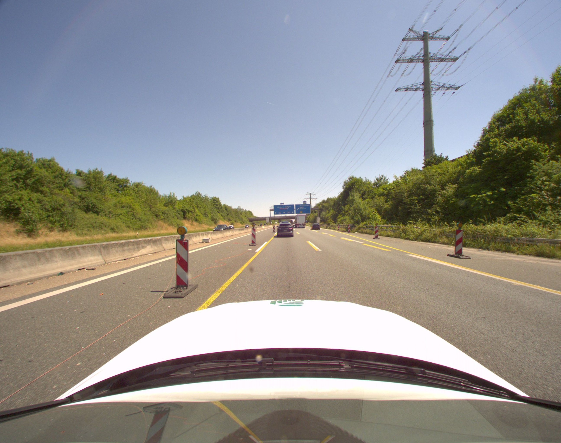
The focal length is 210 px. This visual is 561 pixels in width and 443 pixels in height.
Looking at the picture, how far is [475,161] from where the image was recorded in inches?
772

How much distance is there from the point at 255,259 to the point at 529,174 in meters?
18.4

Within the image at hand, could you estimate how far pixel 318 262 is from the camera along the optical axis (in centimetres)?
802

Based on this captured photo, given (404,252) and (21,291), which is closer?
(21,291)

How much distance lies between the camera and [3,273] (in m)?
5.41

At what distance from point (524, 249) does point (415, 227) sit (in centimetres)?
890

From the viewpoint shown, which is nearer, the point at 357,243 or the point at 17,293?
the point at 17,293

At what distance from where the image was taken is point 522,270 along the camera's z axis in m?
6.49

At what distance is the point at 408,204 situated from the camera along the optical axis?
27.5 meters

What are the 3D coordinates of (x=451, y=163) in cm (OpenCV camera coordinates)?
(2026, -677, 2542)

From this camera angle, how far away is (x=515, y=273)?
611cm

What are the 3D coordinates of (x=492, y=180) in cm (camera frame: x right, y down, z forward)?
(1681, -313, 1694)

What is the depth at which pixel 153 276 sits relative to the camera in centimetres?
618

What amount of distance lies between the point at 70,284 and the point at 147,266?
7.60 feet

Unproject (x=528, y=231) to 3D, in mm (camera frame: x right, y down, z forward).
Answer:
(11944, 560, 10281)

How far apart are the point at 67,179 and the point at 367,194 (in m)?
53.7

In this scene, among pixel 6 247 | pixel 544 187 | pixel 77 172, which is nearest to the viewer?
pixel 544 187

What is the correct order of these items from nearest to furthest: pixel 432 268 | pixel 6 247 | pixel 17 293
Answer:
pixel 17 293
pixel 432 268
pixel 6 247

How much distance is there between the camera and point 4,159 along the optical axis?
25.9 m

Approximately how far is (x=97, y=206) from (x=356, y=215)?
143ft

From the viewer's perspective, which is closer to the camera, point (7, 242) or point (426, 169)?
point (7, 242)

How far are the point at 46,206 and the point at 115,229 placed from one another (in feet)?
28.0

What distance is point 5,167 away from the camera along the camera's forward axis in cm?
2329
